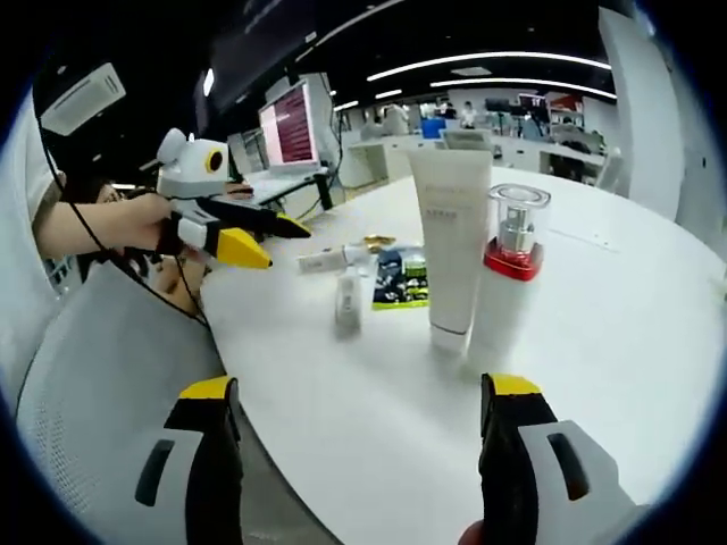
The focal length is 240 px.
(1) Quick one: depth of the spot at pixel (398, 73)?
Solution: 409 centimeters
(2) So how far is the spot at pixel (416, 342) from the spot at pixel (432, 85)?
Solution: 633 centimeters
(3) Do you think the spot at pixel (416, 342) or the spot at pixel (432, 85) is closer to the camera?
Solution: the spot at pixel (416, 342)
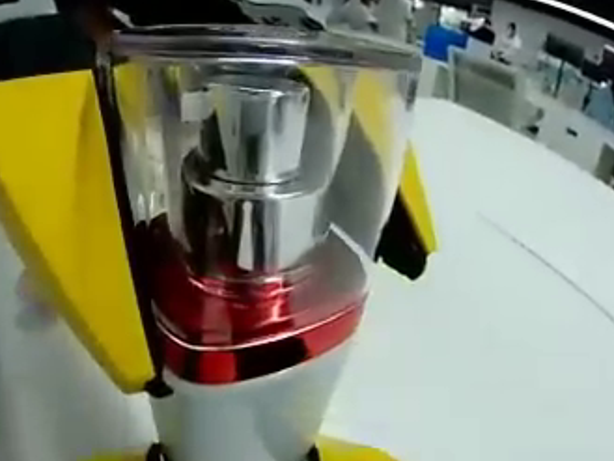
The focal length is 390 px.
(4) Quick one: depth of the spot at pixel (502, 116)?
Solution: 172 centimeters
(5) So how far is the spot at pixel (413, 293) from the spot at pixel (557, 245)?
Solution: 25 centimeters
(6) Do you think the spot at pixel (557, 245) or the spot at pixel (426, 41) is closer to the camera?
Solution: the spot at pixel (557, 245)
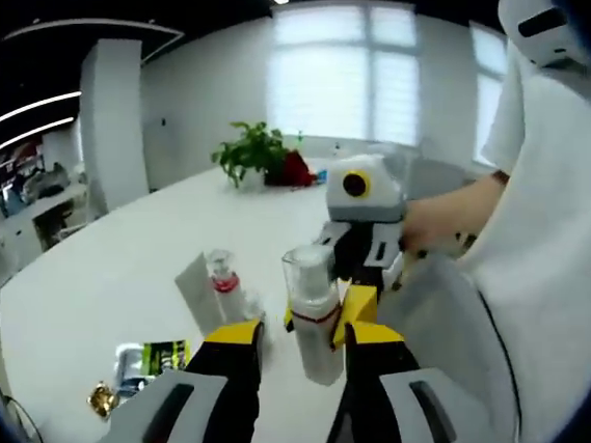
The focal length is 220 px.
(7) Quick one: depth of the spot at pixel (205, 183)?
Solution: 127 centimeters
(8) So how far is the spot at pixel (205, 183) from the spot at pixel (383, 161)?
Solution: 127 centimeters
(9) Do you think the spot at pixel (364, 165) or the spot at pixel (233, 234) is closer to the camera?
Solution: the spot at pixel (364, 165)
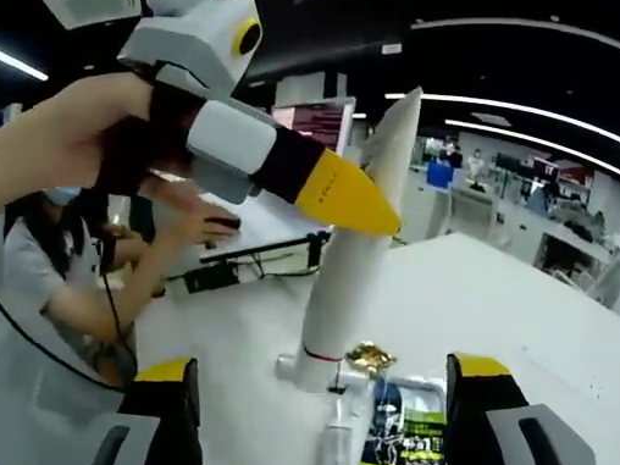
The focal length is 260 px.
(10) Quick one: depth of the spot at pixel (541, 282)?
Solution: 61 centimeters
(11) So how far is the spot at pixel (239, 43) from the spot at pixel (455, 110)?
Solution: 612 centimeters
(12) Do you think the spot at pixel (308, 133) or the spot at pixel (455, 110) is closer to the camera?
Solution: the spot at pixel (308, 133)
